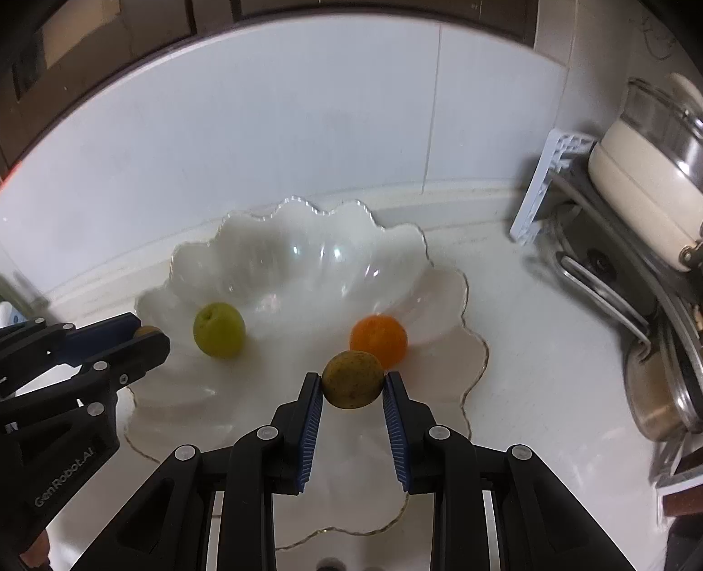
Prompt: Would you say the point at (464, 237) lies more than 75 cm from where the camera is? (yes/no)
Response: no

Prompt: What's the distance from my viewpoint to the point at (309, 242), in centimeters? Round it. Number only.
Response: 27

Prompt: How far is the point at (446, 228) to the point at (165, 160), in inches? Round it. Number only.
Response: 13

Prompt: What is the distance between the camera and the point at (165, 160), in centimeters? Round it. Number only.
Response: 20

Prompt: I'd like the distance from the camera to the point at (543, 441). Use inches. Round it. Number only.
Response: 7

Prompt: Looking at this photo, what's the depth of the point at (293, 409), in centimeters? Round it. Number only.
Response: 9

